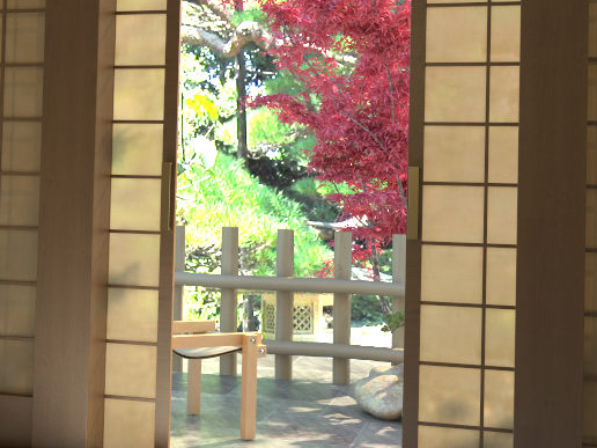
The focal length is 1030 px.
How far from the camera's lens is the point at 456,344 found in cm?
435

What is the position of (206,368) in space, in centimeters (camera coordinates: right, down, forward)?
(-72, 112, 803)

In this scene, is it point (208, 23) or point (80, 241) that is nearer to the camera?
point (80, 241)

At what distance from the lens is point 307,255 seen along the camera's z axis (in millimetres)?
10620

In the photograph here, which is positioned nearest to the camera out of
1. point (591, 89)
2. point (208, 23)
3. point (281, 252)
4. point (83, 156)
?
point (591, 89)

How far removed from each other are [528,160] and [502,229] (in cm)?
36

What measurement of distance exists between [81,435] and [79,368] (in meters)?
0.29

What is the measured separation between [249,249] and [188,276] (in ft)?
11.3

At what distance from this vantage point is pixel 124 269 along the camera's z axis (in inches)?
183

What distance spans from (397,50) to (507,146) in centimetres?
284

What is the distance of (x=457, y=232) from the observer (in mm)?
4333

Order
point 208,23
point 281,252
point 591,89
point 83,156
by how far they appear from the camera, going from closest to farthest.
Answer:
point 591,89 < point 83,156 < point 281,252 < point 208,23

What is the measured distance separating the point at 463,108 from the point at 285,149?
6.33 metres

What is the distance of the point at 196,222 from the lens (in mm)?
10556

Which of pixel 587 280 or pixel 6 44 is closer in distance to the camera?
pixel 587 280

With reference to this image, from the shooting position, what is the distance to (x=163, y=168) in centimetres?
453

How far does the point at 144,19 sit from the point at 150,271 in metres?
1.15

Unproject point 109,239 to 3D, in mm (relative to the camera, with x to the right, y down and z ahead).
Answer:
(-864, 69, 4650)

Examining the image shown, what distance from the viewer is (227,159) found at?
10.6 metres

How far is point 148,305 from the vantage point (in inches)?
182

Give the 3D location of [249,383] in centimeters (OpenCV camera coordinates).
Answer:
(-26, 82, 533)

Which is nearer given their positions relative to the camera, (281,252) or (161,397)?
(161,397)

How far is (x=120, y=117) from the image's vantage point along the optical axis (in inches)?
182
